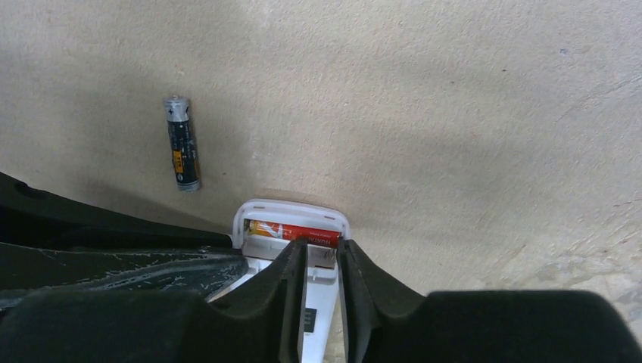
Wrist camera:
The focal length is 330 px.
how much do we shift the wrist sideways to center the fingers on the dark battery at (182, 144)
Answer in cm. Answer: 6.0 centimeters to the left
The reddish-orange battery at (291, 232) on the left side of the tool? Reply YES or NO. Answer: YES
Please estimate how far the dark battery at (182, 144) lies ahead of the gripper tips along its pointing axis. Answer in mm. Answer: 27 millimeters
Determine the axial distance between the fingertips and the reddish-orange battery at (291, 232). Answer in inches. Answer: 0.3 inches
